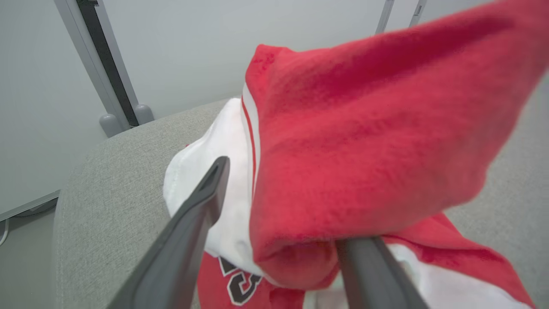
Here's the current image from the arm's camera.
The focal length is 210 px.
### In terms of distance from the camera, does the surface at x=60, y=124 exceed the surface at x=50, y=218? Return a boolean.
false

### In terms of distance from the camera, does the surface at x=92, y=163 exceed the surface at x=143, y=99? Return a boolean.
false

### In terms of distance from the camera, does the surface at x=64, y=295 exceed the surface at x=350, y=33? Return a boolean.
false

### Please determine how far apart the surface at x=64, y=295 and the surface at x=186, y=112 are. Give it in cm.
roughly 25.7 cm

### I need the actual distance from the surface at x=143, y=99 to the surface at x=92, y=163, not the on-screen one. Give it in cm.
roughly 35.8 cm

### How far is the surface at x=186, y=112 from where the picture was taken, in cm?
roughly 33.6 cm

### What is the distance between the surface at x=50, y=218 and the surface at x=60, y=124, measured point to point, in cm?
roughly 30.2 cm

